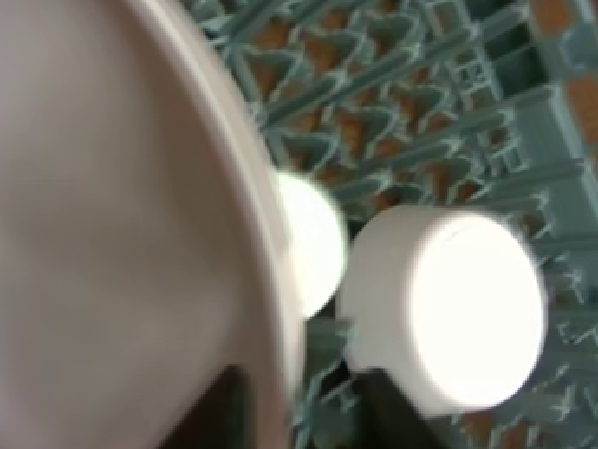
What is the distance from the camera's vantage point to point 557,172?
40.6 cm

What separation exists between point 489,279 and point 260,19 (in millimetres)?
191

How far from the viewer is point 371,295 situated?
0.280m

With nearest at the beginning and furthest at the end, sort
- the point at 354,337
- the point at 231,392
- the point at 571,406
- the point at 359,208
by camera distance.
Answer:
1. the point at 231,392
2. the point at 354,337
3. the point at 359,208
4. the point at 571,406

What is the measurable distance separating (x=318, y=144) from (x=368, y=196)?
48 mm

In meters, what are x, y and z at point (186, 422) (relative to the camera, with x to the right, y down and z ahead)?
(-0.014, 0.025, 0.074)

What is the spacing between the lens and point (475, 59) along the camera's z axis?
1.344 feet

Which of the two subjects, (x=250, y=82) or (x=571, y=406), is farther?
(x=571, y=406)

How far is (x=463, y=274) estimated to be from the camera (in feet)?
0.918

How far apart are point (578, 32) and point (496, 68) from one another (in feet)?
0.204

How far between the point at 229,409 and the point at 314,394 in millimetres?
248

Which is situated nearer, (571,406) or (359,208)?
(359,208)

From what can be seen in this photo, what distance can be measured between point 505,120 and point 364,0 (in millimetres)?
140

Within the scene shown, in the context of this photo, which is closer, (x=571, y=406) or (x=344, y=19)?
(x=344, y=19)

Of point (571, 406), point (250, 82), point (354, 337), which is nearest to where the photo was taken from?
point (354, 337)

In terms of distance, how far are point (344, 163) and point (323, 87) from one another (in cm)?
4.9

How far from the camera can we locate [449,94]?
39.3cm

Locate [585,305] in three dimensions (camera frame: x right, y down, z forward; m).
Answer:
(0.215, 0.061, 0.423)

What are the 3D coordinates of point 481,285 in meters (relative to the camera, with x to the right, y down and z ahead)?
(0.092, 0.030, 0.285)

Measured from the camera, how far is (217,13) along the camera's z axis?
31.1 cm

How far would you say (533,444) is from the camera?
0.398 meters

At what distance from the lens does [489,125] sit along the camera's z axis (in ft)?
1.340

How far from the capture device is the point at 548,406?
1.291 ft
